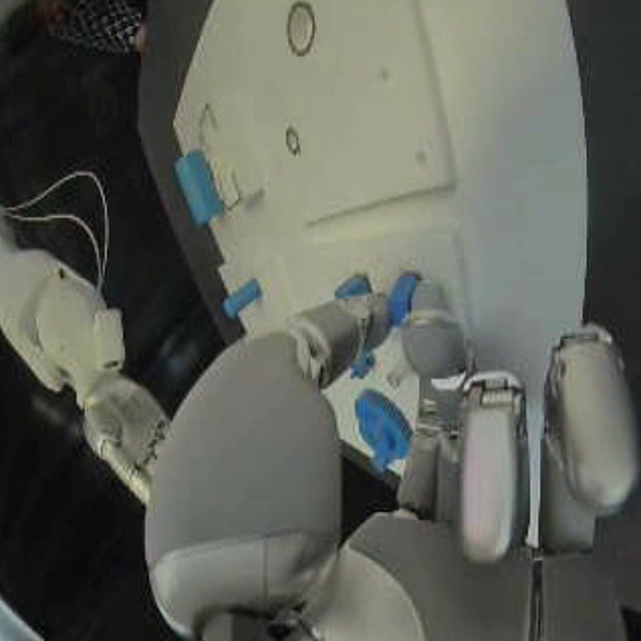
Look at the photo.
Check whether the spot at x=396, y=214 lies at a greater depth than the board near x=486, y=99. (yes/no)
yes

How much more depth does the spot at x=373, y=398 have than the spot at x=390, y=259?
around 80 millimeters

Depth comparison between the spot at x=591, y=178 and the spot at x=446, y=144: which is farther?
the spot at x=446, y=144

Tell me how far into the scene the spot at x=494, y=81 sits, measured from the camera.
around 67 millimeters

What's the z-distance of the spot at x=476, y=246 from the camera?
around 98 millimeters

